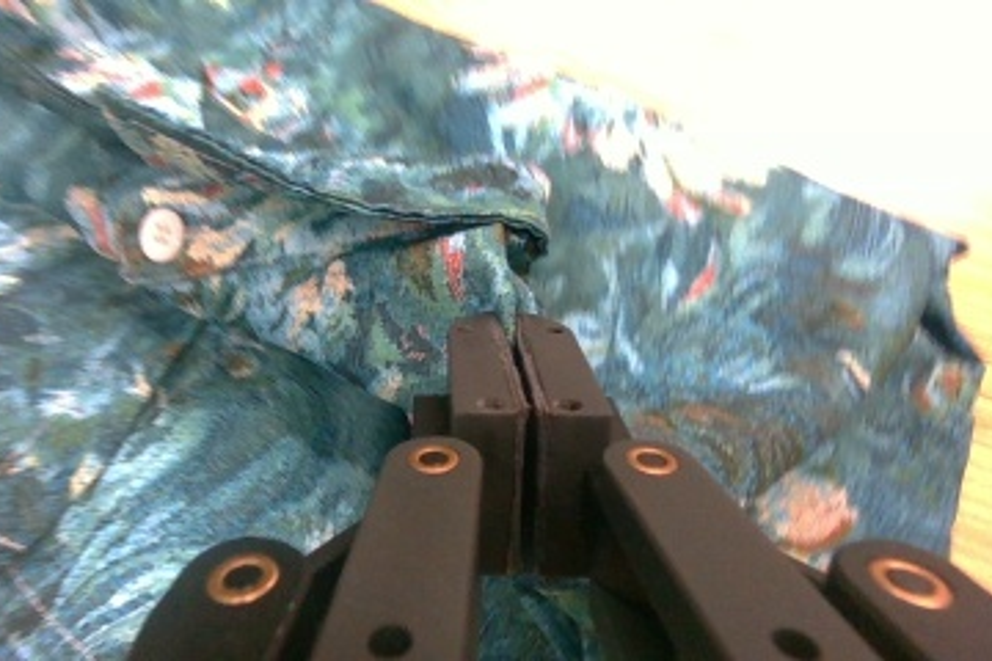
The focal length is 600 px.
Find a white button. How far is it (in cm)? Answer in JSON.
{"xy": [161, 232], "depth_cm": 15.9}
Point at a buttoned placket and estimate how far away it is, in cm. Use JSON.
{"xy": [285, 235], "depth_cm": 15.2}
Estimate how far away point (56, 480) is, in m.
0.14
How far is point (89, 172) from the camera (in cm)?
17.3
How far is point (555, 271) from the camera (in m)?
0.18
